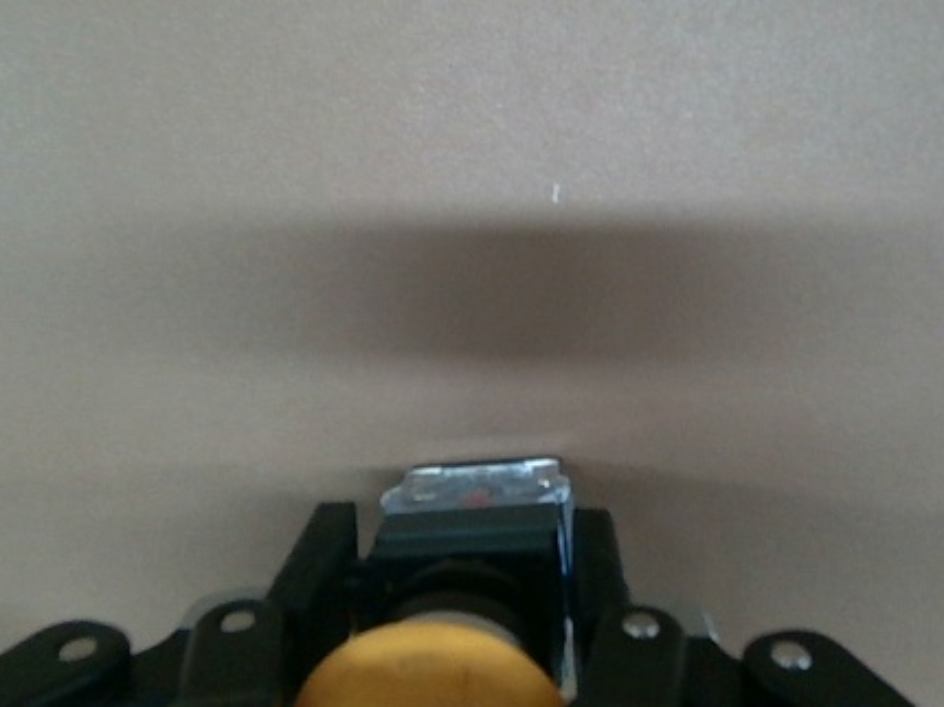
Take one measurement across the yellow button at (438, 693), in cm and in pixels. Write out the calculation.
True span ~ 3.3 cm
Edges: (299, 693), (560, 693)
Span in the image = 560 - 299 = 261 px
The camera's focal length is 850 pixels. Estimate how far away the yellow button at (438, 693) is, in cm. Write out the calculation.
Distance from the camera = focal length * true span / span in the image = 850 * 3.3 / 261 = 10.7 cm
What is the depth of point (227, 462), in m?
0.189
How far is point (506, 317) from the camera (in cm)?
18.0
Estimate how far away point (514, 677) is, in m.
0.103
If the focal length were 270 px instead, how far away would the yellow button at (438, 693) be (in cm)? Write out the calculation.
Distance from the camera = focal length * true span / span in the image = 270 * 3.3 / 261 = 3.4 cm
